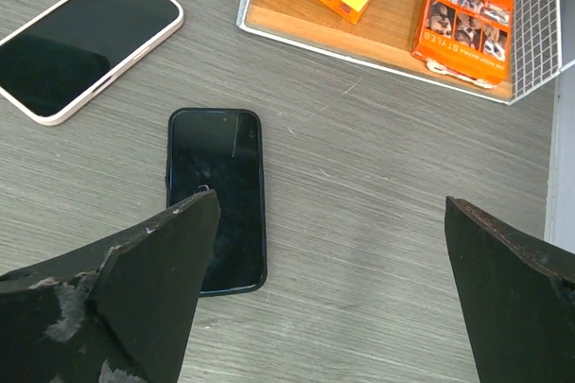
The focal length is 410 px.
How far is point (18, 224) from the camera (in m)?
0.292
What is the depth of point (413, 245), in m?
0.377
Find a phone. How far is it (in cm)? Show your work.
Pixel: (52, 65)
Edge pixels: (52, 5), (112, 81)
Apparent size = sqrt((112 - 52)^2 + (81 - 5)^2) = 97 px
Actual size ≈ 8.2 cm
Distance from the camera = focal length * actual size / apparent size = 410 * 8.2 / 97 = 34.7 cm
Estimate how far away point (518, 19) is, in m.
0.459
